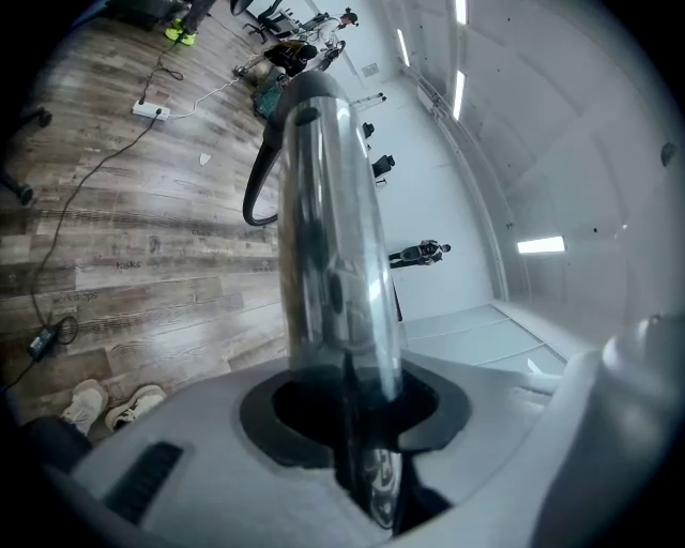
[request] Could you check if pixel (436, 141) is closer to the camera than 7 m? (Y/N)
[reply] Y.
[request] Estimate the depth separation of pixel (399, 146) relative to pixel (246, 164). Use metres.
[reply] 2.90
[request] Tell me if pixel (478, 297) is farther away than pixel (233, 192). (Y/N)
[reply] Y.
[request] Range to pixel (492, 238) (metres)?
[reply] 2.87
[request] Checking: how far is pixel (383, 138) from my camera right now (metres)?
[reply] 3.98
